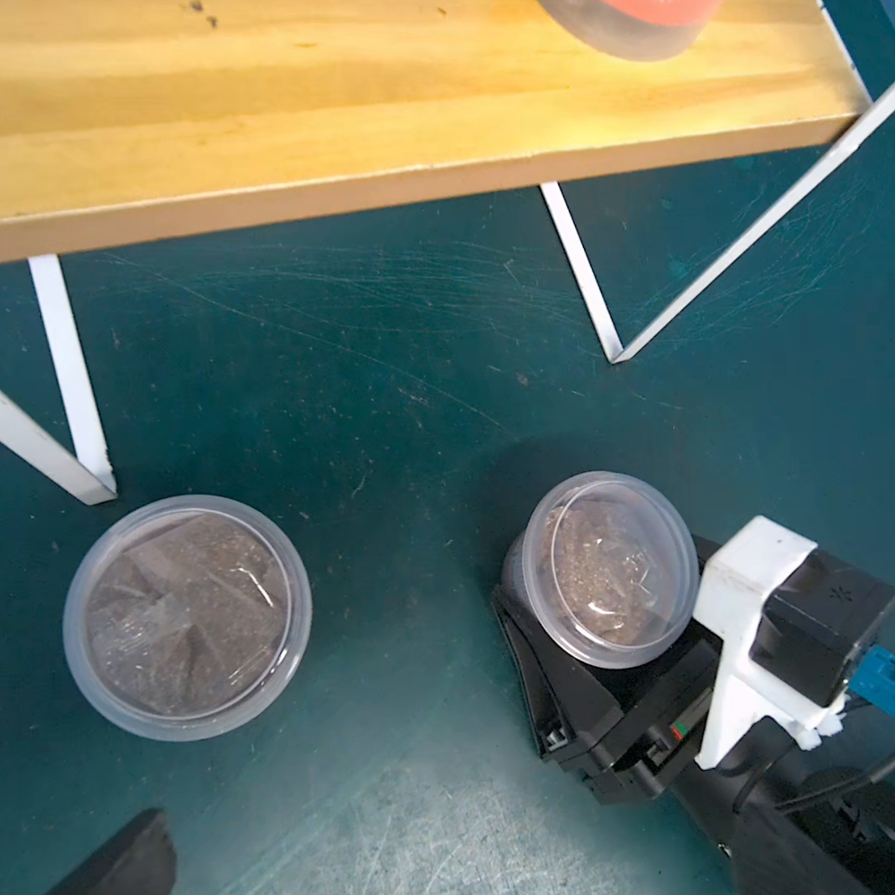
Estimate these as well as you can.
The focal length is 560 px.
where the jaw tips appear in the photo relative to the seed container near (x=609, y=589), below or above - below
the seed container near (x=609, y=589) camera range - 23.5 cm
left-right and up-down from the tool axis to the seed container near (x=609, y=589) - right: 6.5 cm, down: 5.3 cm
